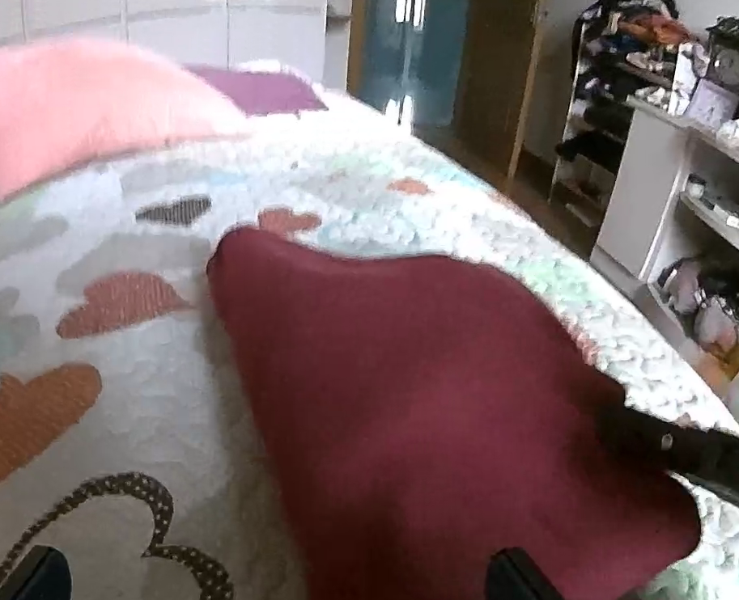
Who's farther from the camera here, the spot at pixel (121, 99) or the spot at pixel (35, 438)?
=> the spot at pixel (121, 99)
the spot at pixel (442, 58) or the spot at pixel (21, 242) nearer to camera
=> the spot at pixel (21, 242)
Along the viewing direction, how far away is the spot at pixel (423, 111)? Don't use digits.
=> three hundred thirty-one centimetres
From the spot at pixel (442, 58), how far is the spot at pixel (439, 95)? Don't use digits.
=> twenty-seven centimetres
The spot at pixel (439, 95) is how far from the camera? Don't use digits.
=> three hundred twenty-seven centimetres
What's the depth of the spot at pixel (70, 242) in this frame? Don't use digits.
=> forty-one centimetres
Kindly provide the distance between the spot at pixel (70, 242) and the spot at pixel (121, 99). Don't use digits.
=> twenty-nine centimetres
